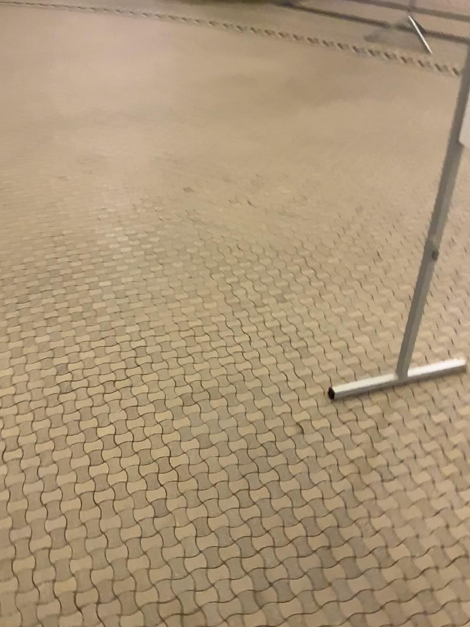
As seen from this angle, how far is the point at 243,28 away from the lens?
4836 mm

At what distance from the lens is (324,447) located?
1646 millimetres

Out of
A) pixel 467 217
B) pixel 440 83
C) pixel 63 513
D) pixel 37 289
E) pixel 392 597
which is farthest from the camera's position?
pixel 440 83

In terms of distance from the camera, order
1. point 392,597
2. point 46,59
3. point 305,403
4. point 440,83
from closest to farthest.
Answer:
point 392,597 < point 305,403 < point 440,83 < point 46,59

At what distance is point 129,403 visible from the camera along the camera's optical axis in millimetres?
1765

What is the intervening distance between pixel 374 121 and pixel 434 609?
265cm

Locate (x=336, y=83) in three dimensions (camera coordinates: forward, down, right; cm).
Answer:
(388, -142, 62)

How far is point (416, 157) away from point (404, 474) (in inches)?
74.7

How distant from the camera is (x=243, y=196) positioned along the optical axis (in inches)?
107

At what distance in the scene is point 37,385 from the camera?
5.95ft

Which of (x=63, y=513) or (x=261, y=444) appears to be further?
(x=261, y=444)

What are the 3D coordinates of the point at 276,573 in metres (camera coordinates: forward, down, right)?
(1.37, 0.56, 0.09)

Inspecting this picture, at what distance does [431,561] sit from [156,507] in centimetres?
63

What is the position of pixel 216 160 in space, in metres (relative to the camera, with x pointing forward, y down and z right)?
(2.98, -0.72, -0.09)

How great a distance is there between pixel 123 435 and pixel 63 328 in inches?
19.9

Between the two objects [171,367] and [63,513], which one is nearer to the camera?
[63,513]

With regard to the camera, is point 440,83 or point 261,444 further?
point 440,83

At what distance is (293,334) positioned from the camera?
6.56 feet

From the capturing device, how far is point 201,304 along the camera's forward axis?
2.12 metres

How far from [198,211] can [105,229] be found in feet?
1.27

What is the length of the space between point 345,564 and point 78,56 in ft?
12.9

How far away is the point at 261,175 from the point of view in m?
2.86

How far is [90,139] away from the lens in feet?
10.4
